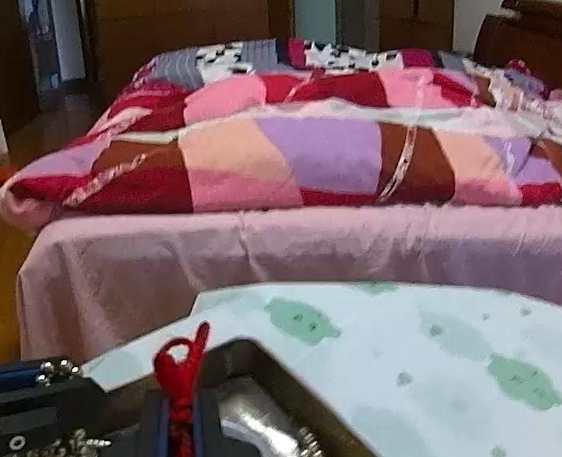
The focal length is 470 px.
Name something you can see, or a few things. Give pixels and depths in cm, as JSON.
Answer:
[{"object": "round table", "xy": [529, 415], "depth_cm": 28.7}, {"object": "patchwork quilt", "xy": [310, 150], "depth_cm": 91.1}, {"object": "bed", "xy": [356, 233], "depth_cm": 87.9}]

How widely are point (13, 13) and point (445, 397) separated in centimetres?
412.0

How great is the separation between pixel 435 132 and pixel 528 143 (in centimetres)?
31.9

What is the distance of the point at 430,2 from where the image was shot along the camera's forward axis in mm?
3125

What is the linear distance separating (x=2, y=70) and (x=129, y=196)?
3020 mm

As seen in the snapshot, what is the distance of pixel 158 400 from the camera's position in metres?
0.11

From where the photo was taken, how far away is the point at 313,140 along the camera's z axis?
92.5 centimetres

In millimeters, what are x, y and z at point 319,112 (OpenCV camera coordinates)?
(95, -262, 1034)

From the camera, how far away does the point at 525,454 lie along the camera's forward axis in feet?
0.84

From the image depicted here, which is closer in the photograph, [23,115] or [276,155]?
[276,155]

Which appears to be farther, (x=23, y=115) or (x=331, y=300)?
(x=23, y=115)

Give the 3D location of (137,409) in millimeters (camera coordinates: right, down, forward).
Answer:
(-83, 108, 251)

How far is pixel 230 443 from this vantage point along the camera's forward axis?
9.3cm

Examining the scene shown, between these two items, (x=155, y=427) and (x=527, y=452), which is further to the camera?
(x=527, y=452)

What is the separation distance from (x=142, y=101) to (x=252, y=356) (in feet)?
4.07

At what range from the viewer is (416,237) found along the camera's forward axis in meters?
0.90

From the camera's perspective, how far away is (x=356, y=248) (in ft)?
2.87

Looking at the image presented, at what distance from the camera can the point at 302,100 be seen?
1.13 meters
